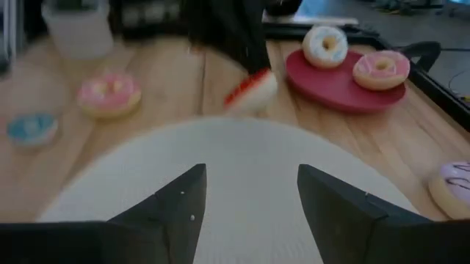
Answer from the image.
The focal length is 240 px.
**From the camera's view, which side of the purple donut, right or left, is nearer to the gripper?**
left

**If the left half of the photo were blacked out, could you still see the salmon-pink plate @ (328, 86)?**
yes

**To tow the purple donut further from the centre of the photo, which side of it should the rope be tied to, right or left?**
right

